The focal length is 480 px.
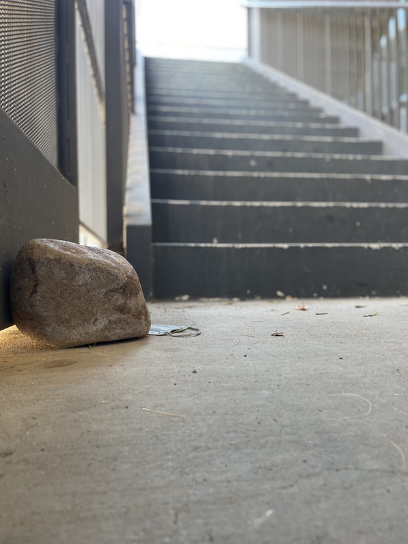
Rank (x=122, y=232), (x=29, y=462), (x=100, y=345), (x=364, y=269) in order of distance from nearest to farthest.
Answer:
(x=29, y=462) < (x=100, y=345) < (x=364, y=269) < (x=122, y=232)

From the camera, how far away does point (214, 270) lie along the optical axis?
95.7 inches

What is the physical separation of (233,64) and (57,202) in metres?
6.61

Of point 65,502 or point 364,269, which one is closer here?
point 65,502

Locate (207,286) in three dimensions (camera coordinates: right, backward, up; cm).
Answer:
(2, -242, -7)

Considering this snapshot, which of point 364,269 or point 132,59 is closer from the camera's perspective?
point 364,269

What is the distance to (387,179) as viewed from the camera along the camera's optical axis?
3344 millimetres

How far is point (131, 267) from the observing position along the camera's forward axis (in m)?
1.48

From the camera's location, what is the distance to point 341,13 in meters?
7.40

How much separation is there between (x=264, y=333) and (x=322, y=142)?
3.01 meters

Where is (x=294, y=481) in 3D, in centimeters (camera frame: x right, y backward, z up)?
(12, -65, -28)

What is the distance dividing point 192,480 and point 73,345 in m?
0.76

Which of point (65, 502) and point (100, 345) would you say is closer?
point (65, 502)

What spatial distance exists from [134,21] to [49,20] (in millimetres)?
2980

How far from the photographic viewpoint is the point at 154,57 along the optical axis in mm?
7105

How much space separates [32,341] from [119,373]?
45 cm

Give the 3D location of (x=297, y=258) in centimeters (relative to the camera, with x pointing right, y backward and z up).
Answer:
(48, -248, 7)

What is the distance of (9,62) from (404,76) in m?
5.81

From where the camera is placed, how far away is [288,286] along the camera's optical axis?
8.07 ft

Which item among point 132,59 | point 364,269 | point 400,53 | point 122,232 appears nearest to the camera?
point 364,269

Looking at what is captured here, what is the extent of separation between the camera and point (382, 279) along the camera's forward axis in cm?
252

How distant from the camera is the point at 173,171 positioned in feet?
11.2

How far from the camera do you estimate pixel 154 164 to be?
3.57 meters
